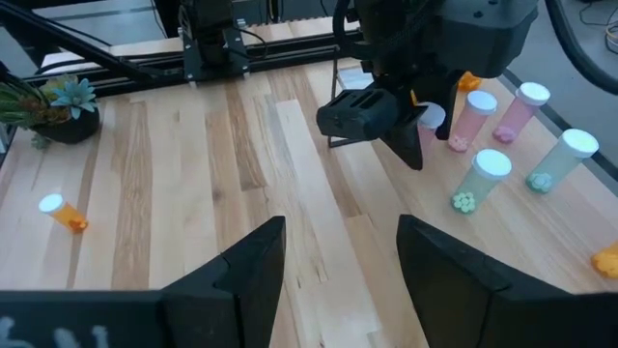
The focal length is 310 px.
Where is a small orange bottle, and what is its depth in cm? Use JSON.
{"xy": [54, 206], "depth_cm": 38.3}
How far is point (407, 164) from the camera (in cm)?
31.7
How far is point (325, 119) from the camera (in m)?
0.228
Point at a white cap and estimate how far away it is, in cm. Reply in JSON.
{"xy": [492, 164], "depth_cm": 23.9}
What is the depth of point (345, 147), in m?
0.527
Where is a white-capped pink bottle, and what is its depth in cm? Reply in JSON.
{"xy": [481, 102], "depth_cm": 28.2}
